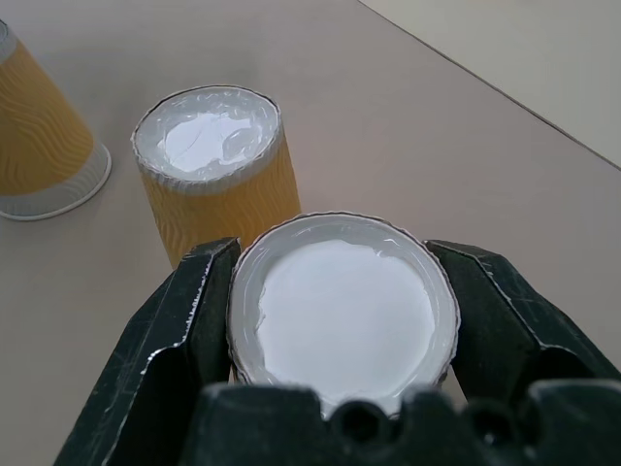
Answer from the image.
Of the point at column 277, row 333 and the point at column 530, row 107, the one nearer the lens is the point at column 277, row 333.
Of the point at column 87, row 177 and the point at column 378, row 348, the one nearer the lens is the point at column 378, row 348.
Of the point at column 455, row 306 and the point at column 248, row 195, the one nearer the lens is the point at column 455, row 306.
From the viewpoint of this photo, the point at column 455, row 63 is 0.318 metres away.
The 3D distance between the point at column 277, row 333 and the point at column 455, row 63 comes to 0.318 metres.
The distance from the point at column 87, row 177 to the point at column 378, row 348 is 0.215 metres.
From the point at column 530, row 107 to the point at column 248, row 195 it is 0.241 metres.
